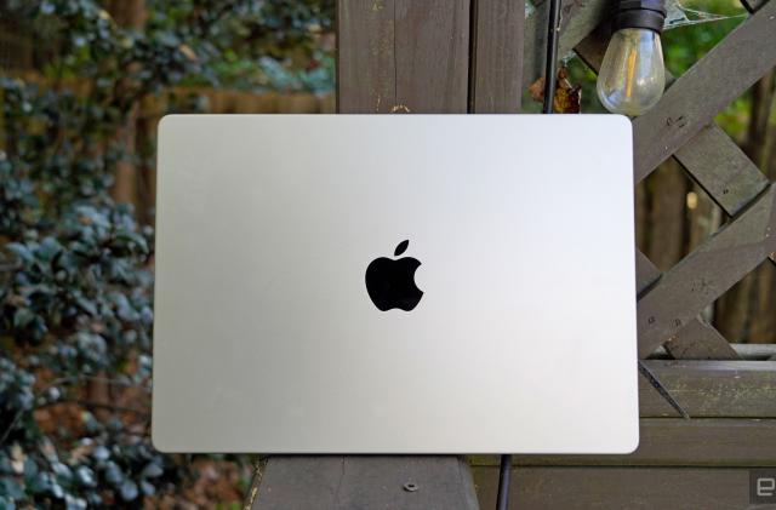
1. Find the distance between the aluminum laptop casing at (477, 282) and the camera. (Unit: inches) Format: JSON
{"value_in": 28.9}
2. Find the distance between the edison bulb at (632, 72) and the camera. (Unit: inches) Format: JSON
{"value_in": 31.8}
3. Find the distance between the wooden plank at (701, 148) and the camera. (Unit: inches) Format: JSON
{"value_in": 35.9}
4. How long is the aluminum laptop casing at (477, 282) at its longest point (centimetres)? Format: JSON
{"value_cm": 31.2}
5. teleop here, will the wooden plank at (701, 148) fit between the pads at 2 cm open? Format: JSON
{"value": false}
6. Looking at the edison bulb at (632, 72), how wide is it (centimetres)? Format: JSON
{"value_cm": 4.7}
